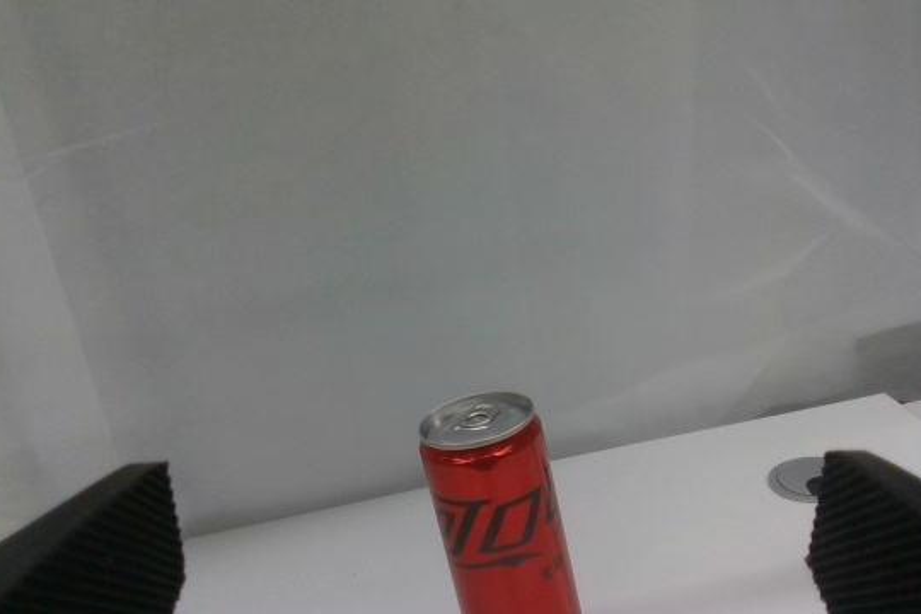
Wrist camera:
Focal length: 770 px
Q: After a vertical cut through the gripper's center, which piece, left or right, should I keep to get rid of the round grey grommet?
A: Left
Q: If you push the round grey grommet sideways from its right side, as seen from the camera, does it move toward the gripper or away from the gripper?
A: Toward the gripper
